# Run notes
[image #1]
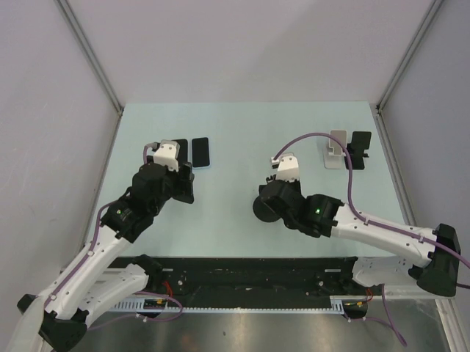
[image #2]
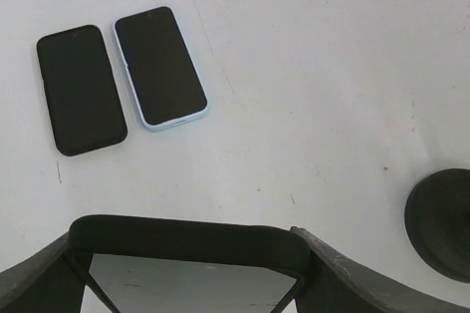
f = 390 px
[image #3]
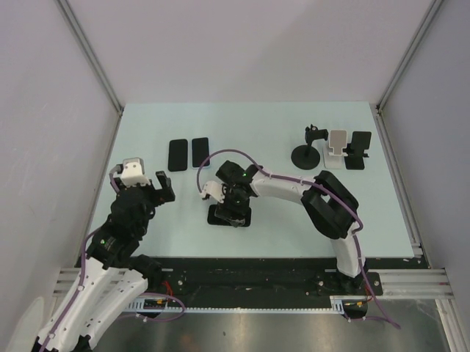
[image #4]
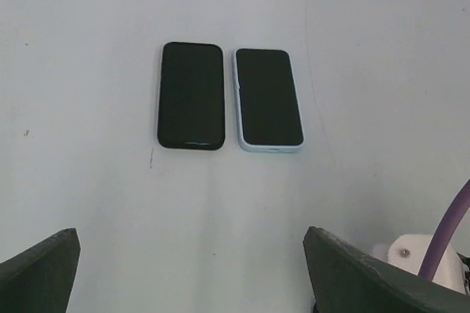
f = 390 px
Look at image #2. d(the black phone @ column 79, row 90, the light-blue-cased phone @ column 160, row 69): 3.5 in.
